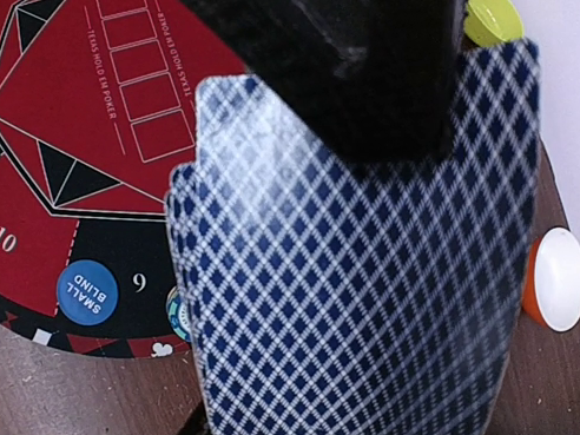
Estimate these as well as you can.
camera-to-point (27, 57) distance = 11.0 inches
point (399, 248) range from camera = 2.2 inches
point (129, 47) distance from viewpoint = 12.3 inches
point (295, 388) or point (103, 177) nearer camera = point (295, 388)
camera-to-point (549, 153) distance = 19.1 inches
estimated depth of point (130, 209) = 11.5 inches
